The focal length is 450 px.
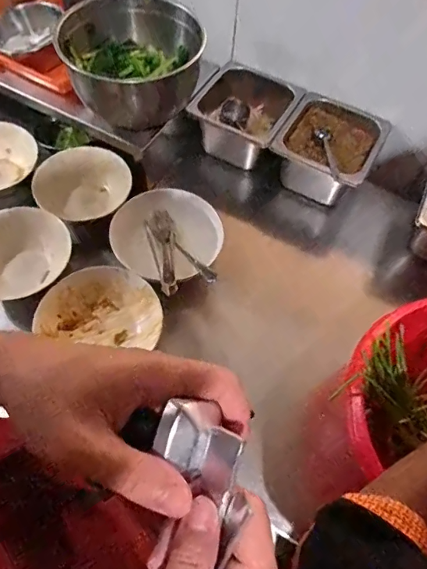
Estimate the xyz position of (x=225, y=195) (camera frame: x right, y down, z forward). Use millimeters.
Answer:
(24, -182, 910)

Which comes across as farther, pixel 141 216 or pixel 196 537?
pixel 141 216

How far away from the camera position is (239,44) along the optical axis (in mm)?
829

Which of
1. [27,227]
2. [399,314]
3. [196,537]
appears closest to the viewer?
[196,537]

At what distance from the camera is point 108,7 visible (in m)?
0.684

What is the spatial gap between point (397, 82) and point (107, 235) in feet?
2.043

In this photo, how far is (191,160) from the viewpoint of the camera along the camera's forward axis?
86.5cm

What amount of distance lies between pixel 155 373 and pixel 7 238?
0.534m

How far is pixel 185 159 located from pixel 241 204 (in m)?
0.146

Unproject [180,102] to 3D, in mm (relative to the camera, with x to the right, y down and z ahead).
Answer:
(-56, -304, 744)

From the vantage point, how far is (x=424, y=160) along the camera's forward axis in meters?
0.776

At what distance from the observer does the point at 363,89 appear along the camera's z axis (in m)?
0.879

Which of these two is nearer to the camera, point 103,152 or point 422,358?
point 422,358

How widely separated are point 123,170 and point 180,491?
627mm

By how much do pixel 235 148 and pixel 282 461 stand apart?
560 mm

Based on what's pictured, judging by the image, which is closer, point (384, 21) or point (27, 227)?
point (27, 227)

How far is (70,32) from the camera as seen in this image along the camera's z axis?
68.6 cm

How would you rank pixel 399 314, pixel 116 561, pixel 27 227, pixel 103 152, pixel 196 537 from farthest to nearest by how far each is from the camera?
pixel 103 152, pixel 27 227, pixel 399 314, pixel 116 561, pixel 196 537

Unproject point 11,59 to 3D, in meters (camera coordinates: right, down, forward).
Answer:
(-0.335, -0.374, 0.742)

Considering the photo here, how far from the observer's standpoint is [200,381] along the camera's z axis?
0.244m

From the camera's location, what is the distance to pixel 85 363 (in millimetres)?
234

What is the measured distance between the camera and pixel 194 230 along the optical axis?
70.2 cm

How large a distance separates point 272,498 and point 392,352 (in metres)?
0.236
